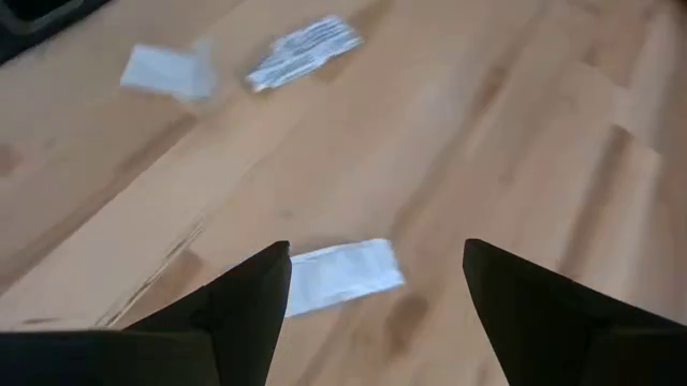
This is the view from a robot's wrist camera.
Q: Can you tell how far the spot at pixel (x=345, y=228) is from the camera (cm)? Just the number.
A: 19.2
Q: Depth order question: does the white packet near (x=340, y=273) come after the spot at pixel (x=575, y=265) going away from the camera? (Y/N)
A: N
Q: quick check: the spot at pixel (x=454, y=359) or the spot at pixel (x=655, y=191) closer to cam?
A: spot at pixel (x=454, y=359)
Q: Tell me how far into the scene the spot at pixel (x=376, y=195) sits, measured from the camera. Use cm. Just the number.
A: 20.3
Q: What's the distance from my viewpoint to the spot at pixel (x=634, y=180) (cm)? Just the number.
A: 25.3
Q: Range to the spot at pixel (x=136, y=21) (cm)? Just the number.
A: 20.8
